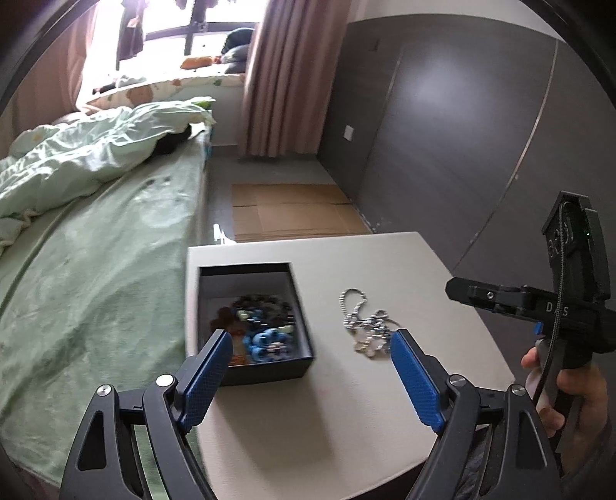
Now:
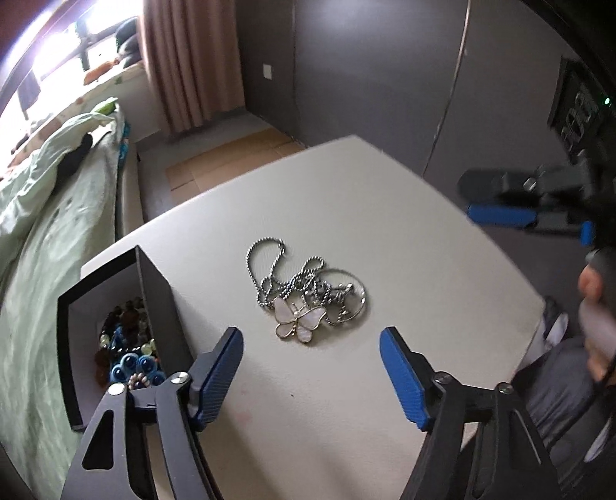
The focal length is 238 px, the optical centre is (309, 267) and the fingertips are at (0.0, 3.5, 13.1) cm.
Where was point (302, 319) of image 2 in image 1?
[371, 342]
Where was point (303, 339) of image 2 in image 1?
[368, 354]
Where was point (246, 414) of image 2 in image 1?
[324, 389]
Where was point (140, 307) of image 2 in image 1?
[268, 302]
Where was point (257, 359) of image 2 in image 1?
[338, 358]
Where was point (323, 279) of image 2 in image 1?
[385, 324]
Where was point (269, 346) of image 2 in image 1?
[347, 353]
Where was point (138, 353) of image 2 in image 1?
[277, 330]
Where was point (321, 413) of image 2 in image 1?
[371, 399]
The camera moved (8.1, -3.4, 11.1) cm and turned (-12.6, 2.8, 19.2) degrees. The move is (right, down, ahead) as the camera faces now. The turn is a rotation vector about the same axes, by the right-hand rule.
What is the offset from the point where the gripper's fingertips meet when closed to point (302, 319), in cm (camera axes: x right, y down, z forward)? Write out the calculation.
In image 1: (371, 342)
Lens distortion: too large to triangulate
Estimated depth ≈ 17.2 cm
Right of the camera = (x − centre x) × depth / focal length = (302 − 309) × 17.2 / 238 = -0.5 cm
Down from the camera = (y − centre y) × depth / focal length = (319 − 267) × 17.2 / 238 = 3.8 cm
Offset = (right, down, depth) − fingertips = (-0.5, 3.8, 17.2) − (0.0, 3.5, 13.1) = (-0.5, 0.3, 4.1) cm
Would the fingertips close on that exact spot? no
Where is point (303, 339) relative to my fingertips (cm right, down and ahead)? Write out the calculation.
In image 1: (368, 354)
Lens distortion: too large to triangulate
Estimated depth ≈ 16.7 cm
Right of the camera ≈ -0.5 cm
Down from the camera ≈ 5.2 cm
Offset = (right, down, depth) − fingertips = (-0.5, 5.2, 16.7) − (0.0, 3.5, 13.1) = (-0.5, 1.7, 3.6) cm
Would the fingertips close on that exact spot? no
